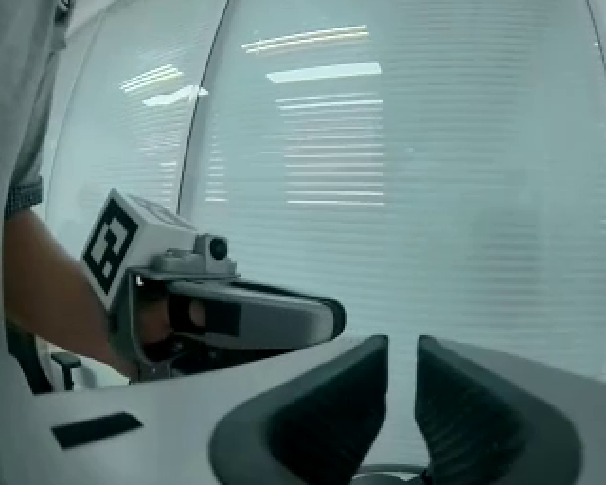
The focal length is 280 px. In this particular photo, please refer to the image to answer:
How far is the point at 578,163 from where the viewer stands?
0.373 meters

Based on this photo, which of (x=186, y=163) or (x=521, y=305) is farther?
(x=186, y=163)

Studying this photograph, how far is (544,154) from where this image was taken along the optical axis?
0.409 m

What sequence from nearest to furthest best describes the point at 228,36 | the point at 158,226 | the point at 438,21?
the point at 158,226, the point at 438,21, the point at 228,36

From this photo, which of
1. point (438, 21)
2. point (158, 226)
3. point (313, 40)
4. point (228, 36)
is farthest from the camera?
point (228, 36)

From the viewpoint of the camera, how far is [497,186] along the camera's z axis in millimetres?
460

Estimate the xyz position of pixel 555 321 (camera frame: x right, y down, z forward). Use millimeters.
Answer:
(469, 175, 409)

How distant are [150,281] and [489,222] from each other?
53.7 centimetres

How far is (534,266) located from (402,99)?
453 mm

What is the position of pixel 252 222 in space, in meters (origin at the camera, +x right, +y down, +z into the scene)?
(-0.122, -0.047, 0.717)

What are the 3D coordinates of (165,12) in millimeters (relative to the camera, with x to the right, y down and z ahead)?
(-639, -898, 984)

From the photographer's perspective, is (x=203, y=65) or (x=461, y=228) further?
(x=203, y=65)

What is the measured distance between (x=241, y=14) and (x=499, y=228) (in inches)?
38.52

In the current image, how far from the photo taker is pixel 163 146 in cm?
87.9

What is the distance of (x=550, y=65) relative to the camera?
0.385m

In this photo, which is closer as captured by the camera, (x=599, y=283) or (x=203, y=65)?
(x=599, y=283)

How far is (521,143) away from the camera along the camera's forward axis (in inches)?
16.96

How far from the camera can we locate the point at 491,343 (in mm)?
472

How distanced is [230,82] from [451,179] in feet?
2.196

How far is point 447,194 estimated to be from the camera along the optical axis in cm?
50.7

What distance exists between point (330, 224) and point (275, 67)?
1.496ft

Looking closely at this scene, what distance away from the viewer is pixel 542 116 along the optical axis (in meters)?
0.405

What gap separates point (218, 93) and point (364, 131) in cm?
47.3
